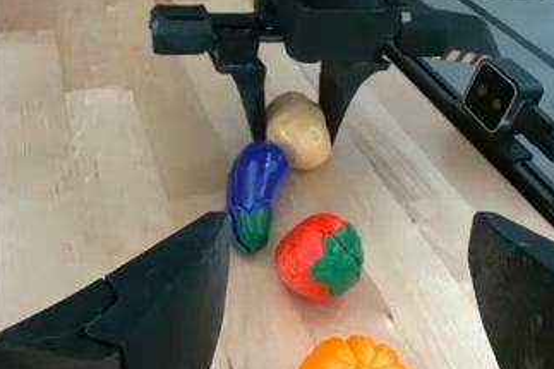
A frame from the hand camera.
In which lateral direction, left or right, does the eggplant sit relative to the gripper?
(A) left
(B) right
(A)
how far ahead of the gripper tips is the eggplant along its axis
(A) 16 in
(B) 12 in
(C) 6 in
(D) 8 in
(D)
